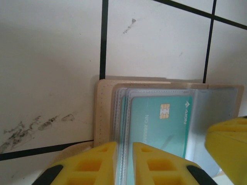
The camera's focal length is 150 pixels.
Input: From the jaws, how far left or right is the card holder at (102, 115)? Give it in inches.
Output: left 0.6
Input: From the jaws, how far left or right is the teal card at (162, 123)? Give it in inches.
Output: right 1.1
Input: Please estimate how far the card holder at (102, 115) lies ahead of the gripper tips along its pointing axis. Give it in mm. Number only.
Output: 13
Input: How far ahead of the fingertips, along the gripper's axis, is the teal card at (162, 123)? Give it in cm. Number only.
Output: 2.3
